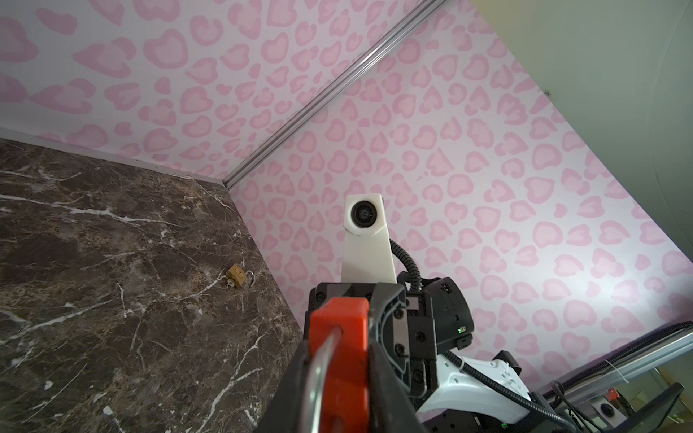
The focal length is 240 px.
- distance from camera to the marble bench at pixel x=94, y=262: 374 millimeters
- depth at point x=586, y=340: 631 millimeters
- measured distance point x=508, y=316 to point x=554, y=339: 116 millimeters
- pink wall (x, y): x=487, y=188
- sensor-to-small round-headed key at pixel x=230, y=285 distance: not in the image
